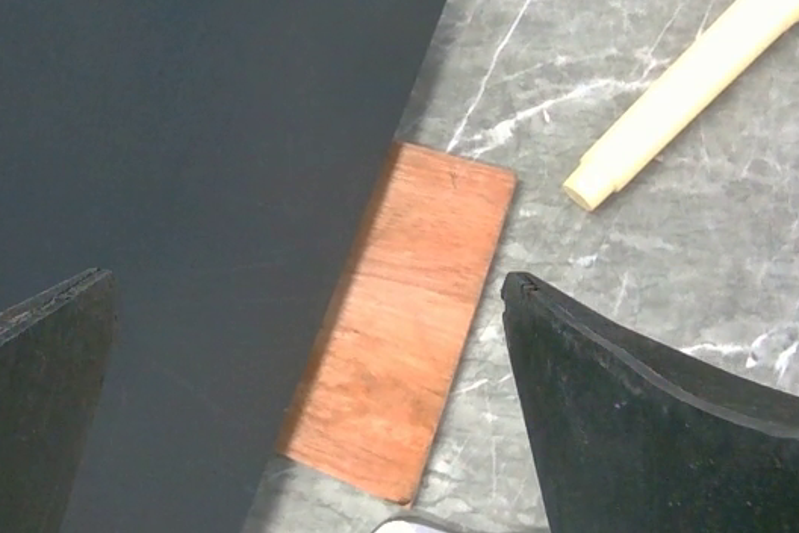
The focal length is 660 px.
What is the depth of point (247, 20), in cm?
32.7
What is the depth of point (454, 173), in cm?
44.1
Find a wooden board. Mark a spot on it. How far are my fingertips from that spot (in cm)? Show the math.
Where the fingertips would meet: at (305, 282), depth ≈ 14.9 cm
Wooden board: at (369, 398), depth ≈ 41.2 cm
Forward = object depth - fingertip depth = 41.2 - 14.9 = 26.3 cm
Right of the fingertips ≈ 3.0 cm
Down from the fingertips ≈ 10.6 cm
Distance = sqrt(forward^2 + right^2 + down^2) = sqrt(26.3^2 + 3.0^2 + 10.6^2) = 28.5 cm
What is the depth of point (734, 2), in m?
0.450
